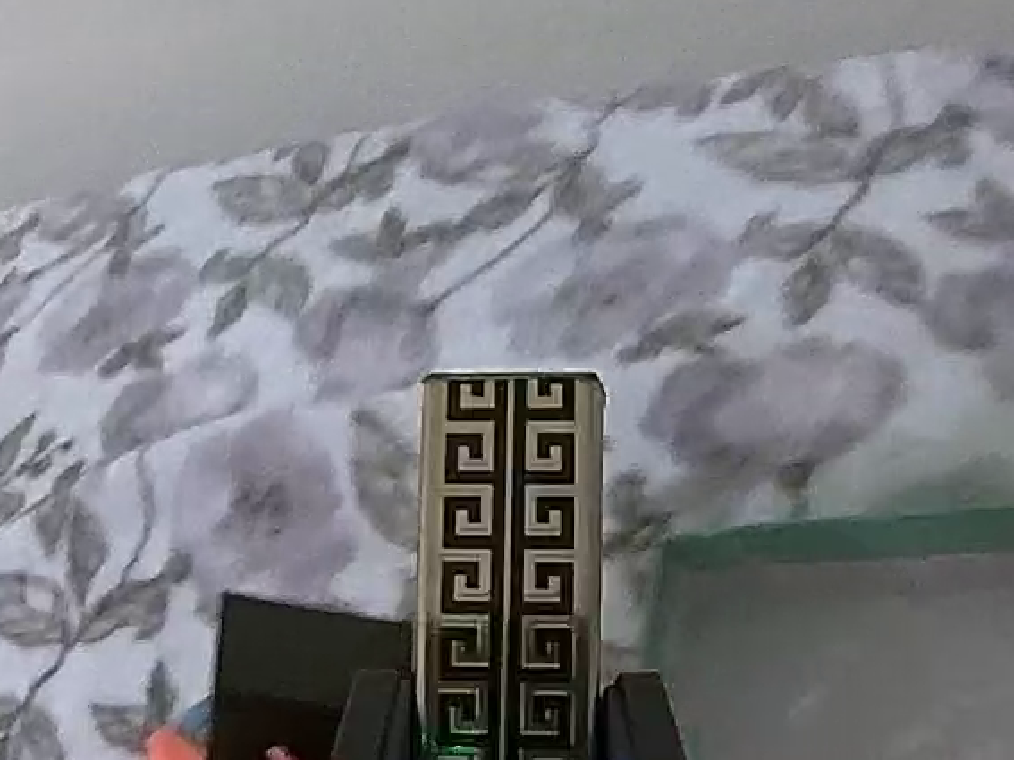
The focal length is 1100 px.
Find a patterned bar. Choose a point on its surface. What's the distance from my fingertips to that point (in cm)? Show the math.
Where the fingertips would meet: pixel (501, 716), depth: about 12.9 cm
Patterned bar: pixel (508, 576), depth: about 11.9 cm
Forward = object depth - fingertip depth = 11.9 - 12.9 = -1.0 cm
Right of the fingertips: about 0.1 cm
Down from the fingertips: about -1.9 cm
Distance = sqrt(forward^2 + right^2 + down^2) = sqrt((-1.0)^2 + 0.1^2 + (-1.9)^2) = 2.1 cm
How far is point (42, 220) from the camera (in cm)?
51.7
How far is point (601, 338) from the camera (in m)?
0.338
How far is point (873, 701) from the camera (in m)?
0.237
